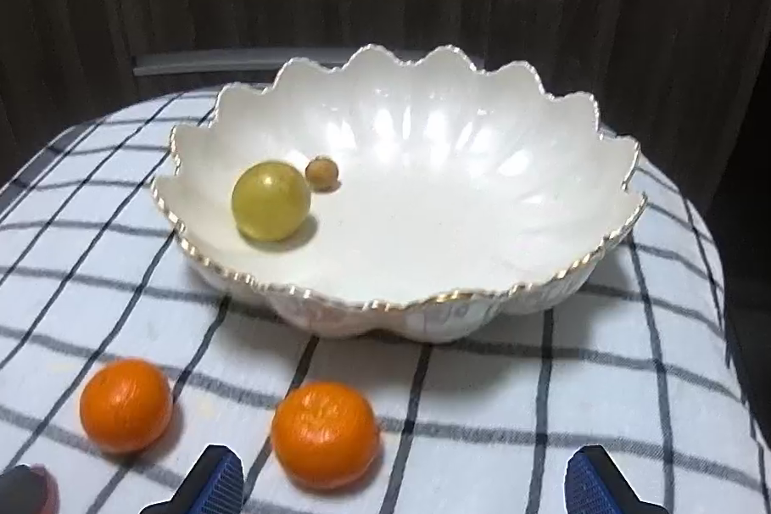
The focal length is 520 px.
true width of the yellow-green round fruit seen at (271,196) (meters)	0.05
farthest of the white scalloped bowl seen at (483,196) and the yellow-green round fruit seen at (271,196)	white scalloped bowl
